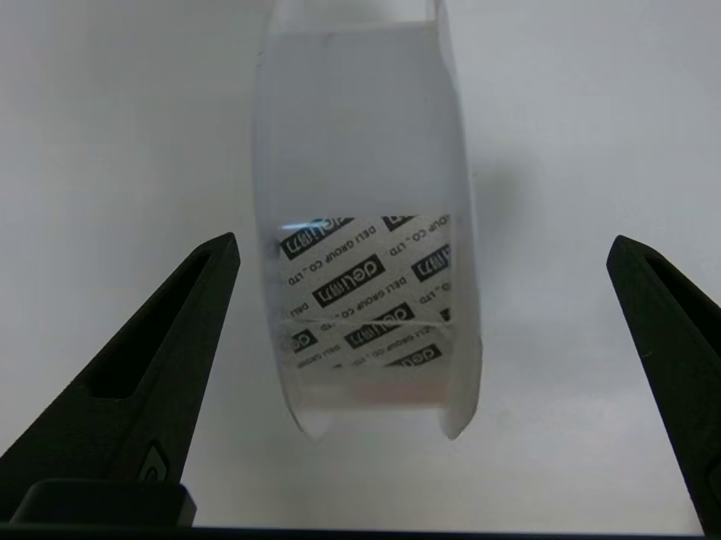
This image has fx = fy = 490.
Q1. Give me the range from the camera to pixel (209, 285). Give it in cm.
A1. Roughly 10.1 centimeters

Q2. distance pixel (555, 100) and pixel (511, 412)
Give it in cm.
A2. Roughly 12.0 centimeters

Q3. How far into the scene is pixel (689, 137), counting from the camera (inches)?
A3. Roughly 6.7 inches

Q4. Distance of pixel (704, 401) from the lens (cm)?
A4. Roughly 7.8 centimeters

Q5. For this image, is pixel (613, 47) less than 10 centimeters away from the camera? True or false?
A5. False

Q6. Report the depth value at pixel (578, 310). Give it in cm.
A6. Roughly 18.2 centimeters

